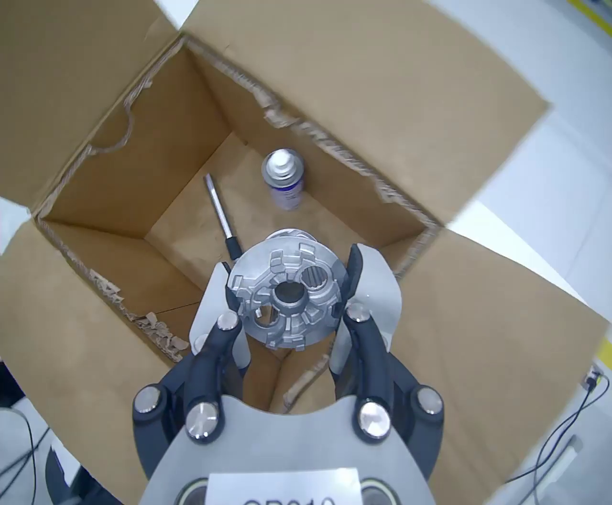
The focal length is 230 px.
The thin metal rod at x=218, y=205 and pixel x=82, y=129: which of them is farther from the lens? Reply in plain English.
Between pixel x=82, y=129 and the thin metal rod at x=218, y=205, the one that lies farther from the camera is the thin metal rod at x=218, y=205.

How far away from the viewer does the open cardboard box at x=477, y=310 sit? Reply in plain English.
Judging by eye, the open cardboard box at x=477, y=310 is 6.0 in from the camera.

I'd like the distance from the camera to the spray can at x=284, y=179. Reply in plain English.
The spray can at x=284, y=179 lies at roughly 9.8 in from the camera.

Which is at a greater distance from the camera, pixel x=450, y=404 or pixel x=109, y=235? Reply in plain English.
Out of pixel x=450, y=404 and pixel x=109, y=235, the one further from the camera is pixel x=109, y=235.

Estimate the true distance between pixel x=53, y=324 and the spray can at x=284, y=179. Reply in plain English.
The vector from pixel x=53, y=324 to the spray can at x=284, y=179 has a length of 9.7 in.

